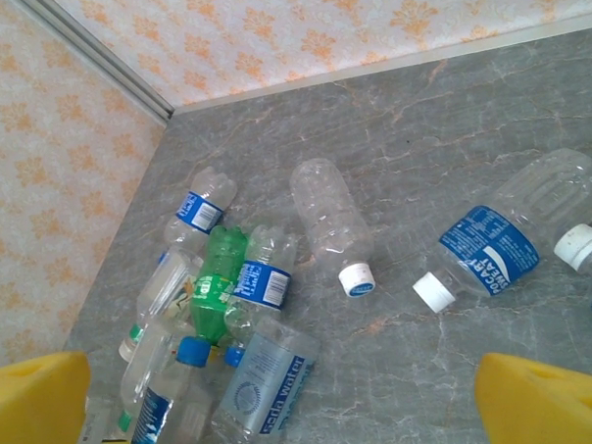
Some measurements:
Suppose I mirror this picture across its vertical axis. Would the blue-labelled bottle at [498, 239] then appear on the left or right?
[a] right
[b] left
[b]
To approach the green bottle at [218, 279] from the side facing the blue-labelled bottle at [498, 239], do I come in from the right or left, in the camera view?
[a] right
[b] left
[a]
